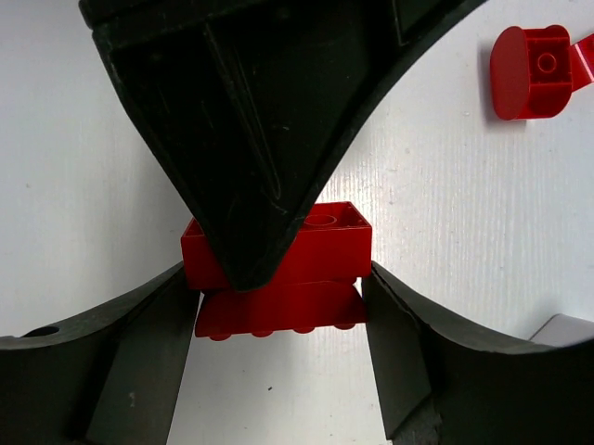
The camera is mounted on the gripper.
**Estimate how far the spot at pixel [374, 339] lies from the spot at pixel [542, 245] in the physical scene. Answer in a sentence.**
The actual distance between the spot at pixel [542, 245] and the spot at pixel [374, 339] is close to 229 mm.

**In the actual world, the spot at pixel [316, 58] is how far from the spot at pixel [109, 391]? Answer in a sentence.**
The spot at pixel [316, 58] and the spot at pixel [109, 391] sit about 86 mm from each other.

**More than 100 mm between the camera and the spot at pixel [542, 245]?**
yes

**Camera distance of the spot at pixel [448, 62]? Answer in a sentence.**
The spot at pixel [448, 62] is at a depth of 274 mm.

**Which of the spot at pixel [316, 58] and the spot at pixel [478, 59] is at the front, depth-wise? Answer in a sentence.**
Of the two, the spot at pixel [316, 58] and the spot at pixel [478, 59], the one nearest the camera is the spot at pixel [316, 58].

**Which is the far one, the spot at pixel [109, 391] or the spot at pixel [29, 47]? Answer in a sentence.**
Between the spot at pixel [109, 391] and the spot at pixel [29, 47], the more distant from the lens is the spot at pixel [29, 47].

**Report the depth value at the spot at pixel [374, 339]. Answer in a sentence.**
The distance between the lens and the spot at pixel [374, 339] is 122 mm.

